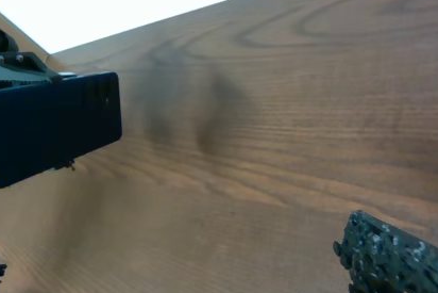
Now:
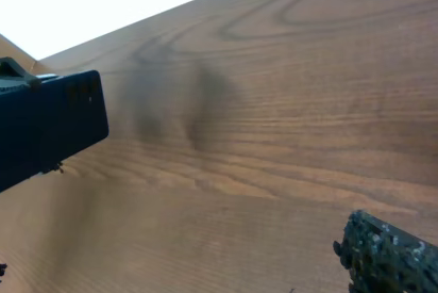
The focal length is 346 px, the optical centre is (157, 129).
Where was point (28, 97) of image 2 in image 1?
[48, 93]
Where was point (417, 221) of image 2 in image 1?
[428, 238]
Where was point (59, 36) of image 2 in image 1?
[74, 32]
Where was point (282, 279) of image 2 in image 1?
[288, 286]
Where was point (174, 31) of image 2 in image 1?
[191, 34]
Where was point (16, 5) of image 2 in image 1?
out of view
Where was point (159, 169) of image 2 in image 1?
[169, 170]
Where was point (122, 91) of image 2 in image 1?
[135, 90]
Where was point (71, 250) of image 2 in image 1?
[76, 244]
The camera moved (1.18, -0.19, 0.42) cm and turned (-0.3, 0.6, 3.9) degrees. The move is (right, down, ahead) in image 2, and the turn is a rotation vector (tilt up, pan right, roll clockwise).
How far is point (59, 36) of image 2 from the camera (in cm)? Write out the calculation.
Match in image 1: (74, 32)
Lens distortion: small
Corrected for the turn = (74, 32) rotated by (0.3, -0.6, -3.9) degrees = (64, 36)
Disparity in x = 64 - 59 = 5 px, too small to triangulate
Depth ≈ 88.9 cm
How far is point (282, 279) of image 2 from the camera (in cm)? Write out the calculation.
Match in image 1: (288, 286)
Lens distortion: small
Corrected for the turn = (288, 286) rotated by (0.3, -0.6, -3.9) degrees = (294, 274)
Disparity in x = 294 - 282 = 12 px
Pixels from centre = 294 - 157 = 137 px
Depth = (focal length × move right - pixels from centre × move ahead) / disparity = (346 × 1.18 - 137 × 0.42) / 12 = (408.28 - 57.54) / 12 = 350.74 / 12 = 29.2 cm
